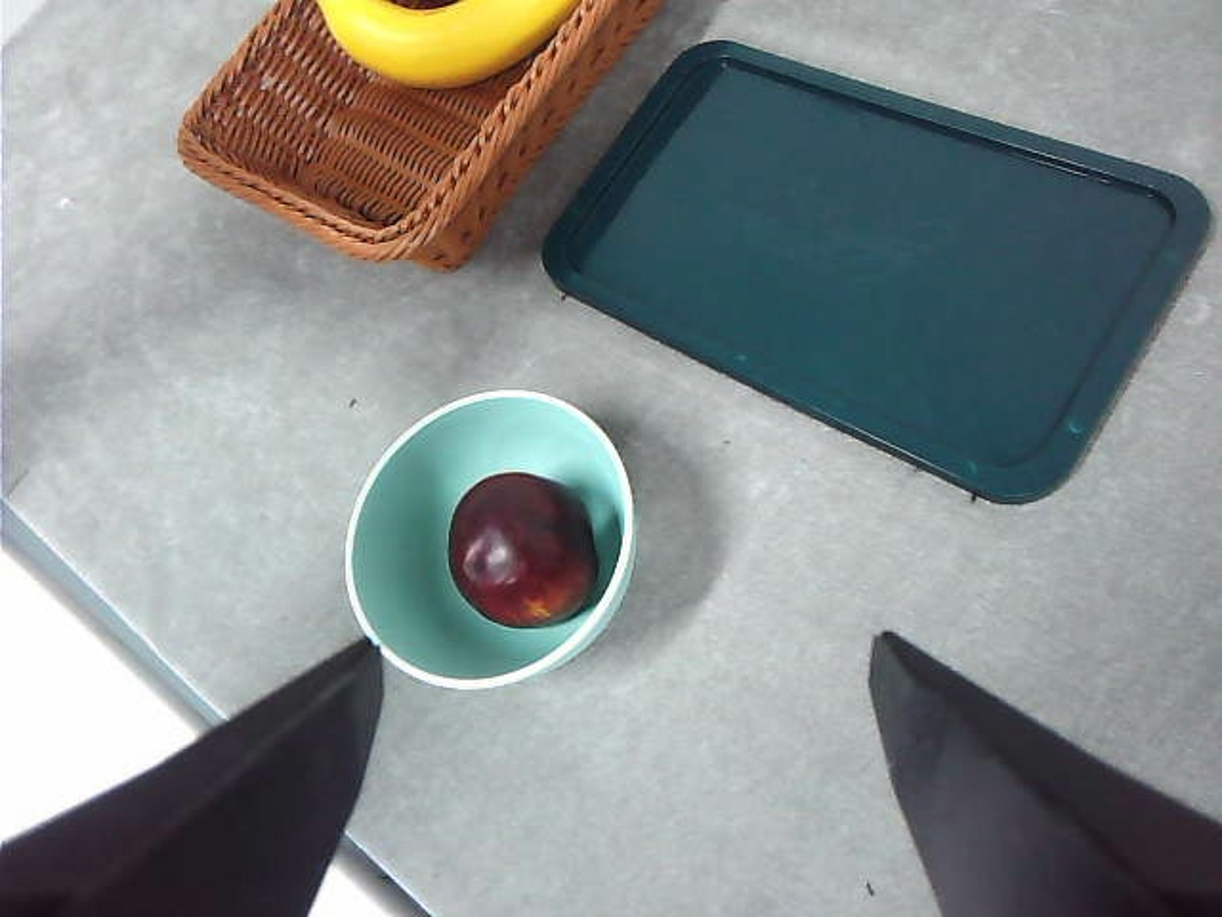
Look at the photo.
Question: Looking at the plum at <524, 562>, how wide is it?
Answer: 5.8 cm

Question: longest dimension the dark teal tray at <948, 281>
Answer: 26.8 cm

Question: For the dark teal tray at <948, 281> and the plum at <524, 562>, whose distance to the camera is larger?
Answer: The dark teal tray

